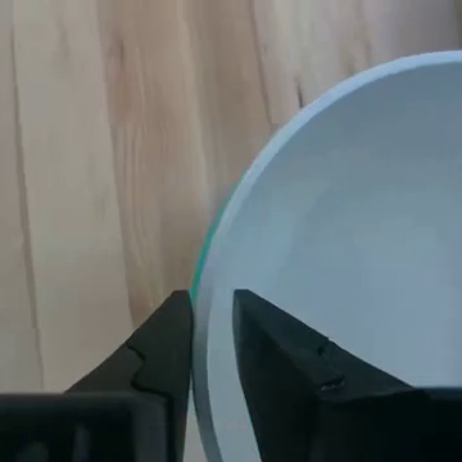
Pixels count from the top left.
How do I reposition the tool tip sideways and up or down so it's aimed at the white bowl @ x=398, y=226?
right by 6.6 cm / up by 0.9 cm
Need depth of the white bowl @ x=398, y=226 from the camera.
~13.9 cm
